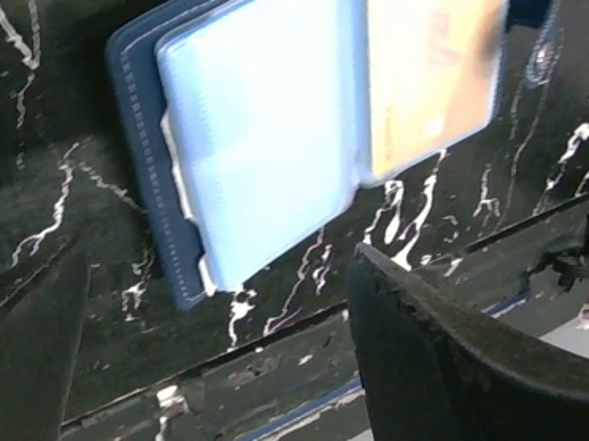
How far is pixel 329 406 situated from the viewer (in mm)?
346

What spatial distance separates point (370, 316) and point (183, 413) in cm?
17.3

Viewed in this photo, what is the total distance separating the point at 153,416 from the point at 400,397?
0.181 m

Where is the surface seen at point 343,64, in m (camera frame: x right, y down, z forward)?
(0.015, -0.048, 0.192)

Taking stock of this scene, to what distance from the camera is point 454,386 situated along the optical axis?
0.084 m

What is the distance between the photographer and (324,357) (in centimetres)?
31.9

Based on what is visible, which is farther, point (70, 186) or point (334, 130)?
point (334, 130)

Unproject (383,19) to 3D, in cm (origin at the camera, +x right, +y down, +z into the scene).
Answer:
(2.7, -6.2, 19.2)

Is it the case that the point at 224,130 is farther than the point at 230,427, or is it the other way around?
the point at 230,427

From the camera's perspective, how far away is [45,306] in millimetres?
112

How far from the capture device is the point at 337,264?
0.902 ft

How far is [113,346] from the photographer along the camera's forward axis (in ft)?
0.725

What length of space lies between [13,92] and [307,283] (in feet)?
0.511

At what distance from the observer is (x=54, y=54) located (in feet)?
0.479

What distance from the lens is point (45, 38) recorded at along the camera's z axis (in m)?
0.143

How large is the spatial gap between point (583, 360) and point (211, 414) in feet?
0.751

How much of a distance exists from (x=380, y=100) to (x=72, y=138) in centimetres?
10.3

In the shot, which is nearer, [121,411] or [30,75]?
[30,75]

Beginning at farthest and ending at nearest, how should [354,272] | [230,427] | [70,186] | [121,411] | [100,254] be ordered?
[230,427] > [121,411] > [100,254] > [70,186] > [354,272]

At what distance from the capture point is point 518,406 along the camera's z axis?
2.64 inches

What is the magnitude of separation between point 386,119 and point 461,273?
15.8 cm

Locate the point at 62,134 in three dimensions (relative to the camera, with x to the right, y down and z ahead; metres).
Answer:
(-0.062, -0.023, 0.160)

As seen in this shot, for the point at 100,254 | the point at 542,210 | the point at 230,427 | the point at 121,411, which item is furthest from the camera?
the point at 542,210
